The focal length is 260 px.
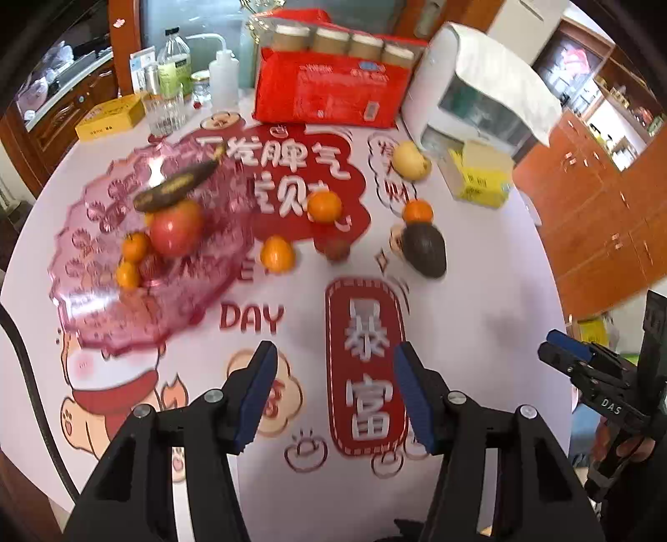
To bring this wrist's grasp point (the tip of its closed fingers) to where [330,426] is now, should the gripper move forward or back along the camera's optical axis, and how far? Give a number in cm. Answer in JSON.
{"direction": "forward", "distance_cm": 10.7}

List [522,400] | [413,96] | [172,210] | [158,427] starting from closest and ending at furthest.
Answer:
[158,427] < [172,210] < [522,400] < [413,96]

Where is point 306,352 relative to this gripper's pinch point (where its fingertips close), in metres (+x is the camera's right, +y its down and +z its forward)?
(-0.027, 0.039, 0.133)

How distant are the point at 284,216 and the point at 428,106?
0.340 m

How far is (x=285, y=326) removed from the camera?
270mm

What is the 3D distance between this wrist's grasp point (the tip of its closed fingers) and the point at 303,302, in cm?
15.8

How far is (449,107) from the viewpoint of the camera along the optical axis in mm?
350

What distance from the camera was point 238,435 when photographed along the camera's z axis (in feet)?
0.202

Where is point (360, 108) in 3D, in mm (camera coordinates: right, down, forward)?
(54, -330, 401)

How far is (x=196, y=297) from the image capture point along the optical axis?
213 millimetres

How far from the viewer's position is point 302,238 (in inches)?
12.51

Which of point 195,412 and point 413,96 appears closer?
point 195,412

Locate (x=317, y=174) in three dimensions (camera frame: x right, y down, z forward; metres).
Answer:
(-0.022, -0.168, 0.370)

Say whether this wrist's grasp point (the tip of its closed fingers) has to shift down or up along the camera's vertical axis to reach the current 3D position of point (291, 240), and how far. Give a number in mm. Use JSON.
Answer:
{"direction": "up", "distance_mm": 88}

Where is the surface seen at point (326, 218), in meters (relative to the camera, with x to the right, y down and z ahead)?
(-0.007, -0.081, 0.315)

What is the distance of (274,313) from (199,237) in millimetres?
118

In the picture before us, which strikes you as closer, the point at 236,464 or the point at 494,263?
the point at 236,464

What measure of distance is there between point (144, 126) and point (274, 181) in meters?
0.354

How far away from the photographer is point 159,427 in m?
0.058

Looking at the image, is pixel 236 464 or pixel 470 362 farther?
pixel 470 362

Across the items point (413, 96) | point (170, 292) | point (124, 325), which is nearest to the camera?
point (124, 325)

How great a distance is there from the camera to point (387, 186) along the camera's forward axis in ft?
1.284

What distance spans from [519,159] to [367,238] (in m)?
2.185

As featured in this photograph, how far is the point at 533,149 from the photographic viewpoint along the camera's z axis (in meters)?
1.374

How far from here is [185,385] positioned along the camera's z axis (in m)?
0.220

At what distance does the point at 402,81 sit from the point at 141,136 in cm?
51.5

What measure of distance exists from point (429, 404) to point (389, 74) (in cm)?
49.8
